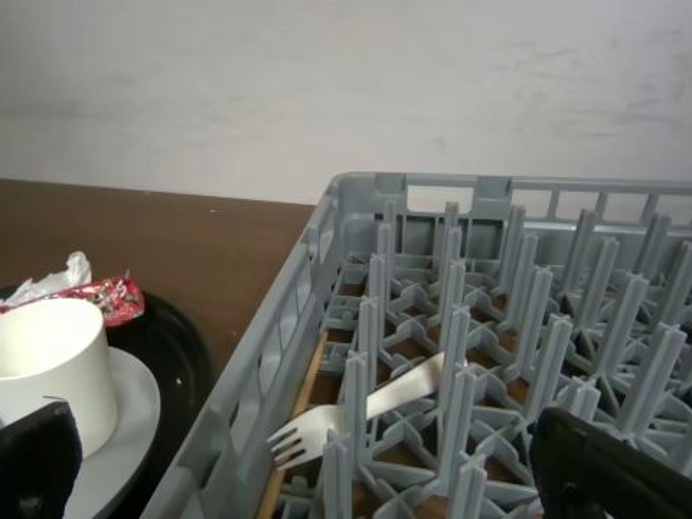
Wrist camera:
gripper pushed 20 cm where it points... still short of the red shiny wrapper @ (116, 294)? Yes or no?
yes
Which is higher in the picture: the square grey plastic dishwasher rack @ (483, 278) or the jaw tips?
the square grey plastic dishwasher rack @ (483, 278)
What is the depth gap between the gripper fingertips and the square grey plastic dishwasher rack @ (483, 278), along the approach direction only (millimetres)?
323 mm
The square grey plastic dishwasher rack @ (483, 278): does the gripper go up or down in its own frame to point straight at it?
down
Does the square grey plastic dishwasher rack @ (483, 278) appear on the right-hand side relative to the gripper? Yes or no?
yes
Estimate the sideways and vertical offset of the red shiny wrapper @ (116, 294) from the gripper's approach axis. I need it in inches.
6.8 in left, then 5.5 in down
